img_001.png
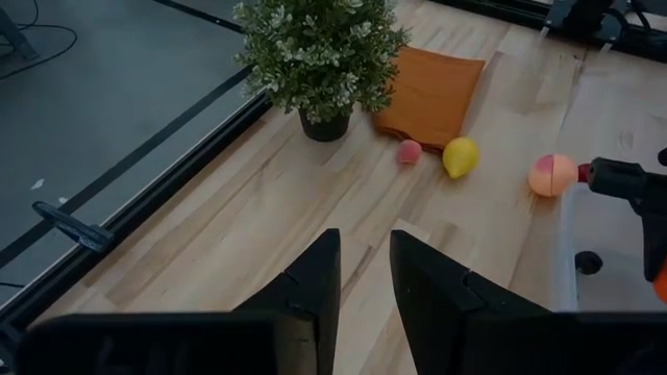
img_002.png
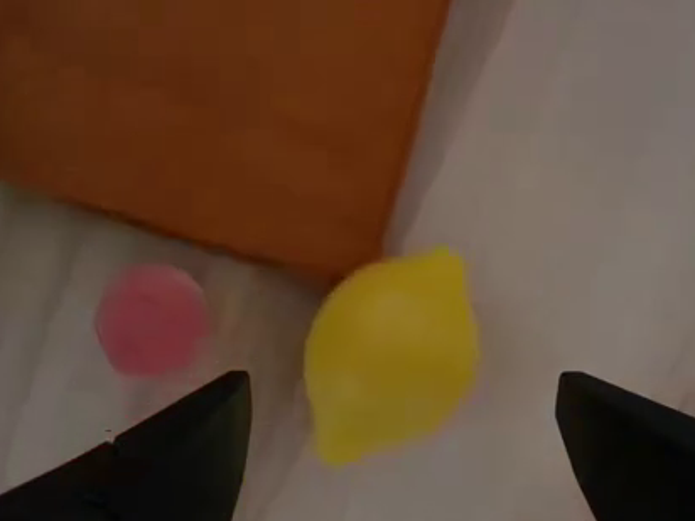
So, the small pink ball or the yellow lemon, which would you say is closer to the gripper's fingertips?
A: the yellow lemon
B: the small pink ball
A
